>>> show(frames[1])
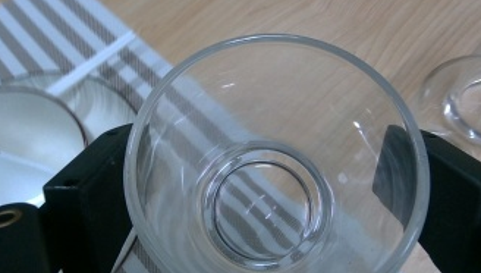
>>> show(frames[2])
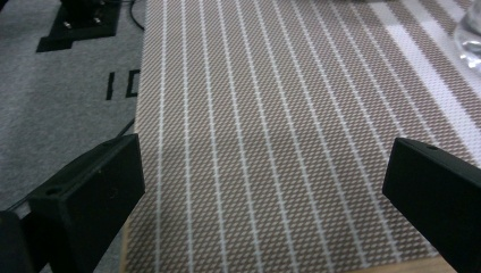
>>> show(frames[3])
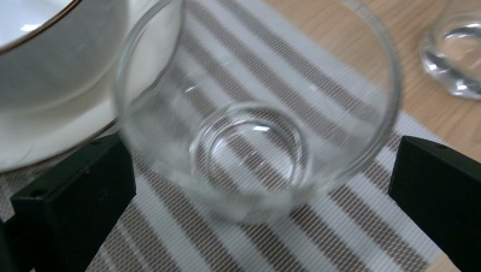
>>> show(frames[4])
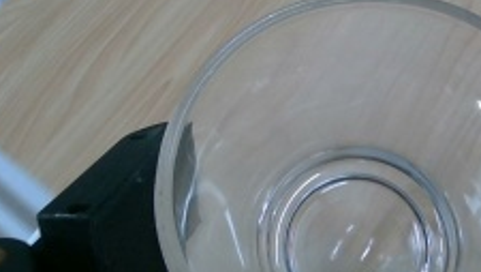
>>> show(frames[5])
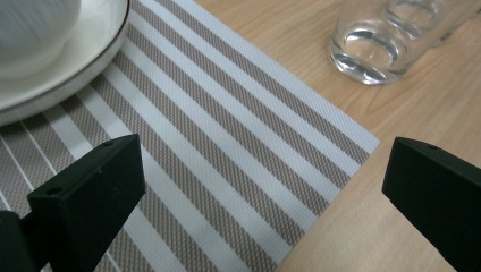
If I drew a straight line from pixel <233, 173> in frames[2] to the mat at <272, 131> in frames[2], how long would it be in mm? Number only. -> 29
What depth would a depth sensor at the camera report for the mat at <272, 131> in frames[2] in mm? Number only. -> 122
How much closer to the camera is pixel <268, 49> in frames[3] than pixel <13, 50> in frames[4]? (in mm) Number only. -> 239
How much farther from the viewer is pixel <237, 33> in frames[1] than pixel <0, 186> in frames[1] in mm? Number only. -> 98
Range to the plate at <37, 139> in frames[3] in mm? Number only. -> 141
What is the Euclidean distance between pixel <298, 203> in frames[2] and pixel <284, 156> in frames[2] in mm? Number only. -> 23
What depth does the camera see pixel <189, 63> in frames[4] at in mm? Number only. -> 359
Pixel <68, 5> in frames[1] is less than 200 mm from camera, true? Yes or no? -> No
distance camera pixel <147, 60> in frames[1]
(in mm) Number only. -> 282
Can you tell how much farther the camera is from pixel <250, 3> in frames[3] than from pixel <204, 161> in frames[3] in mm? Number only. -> 49
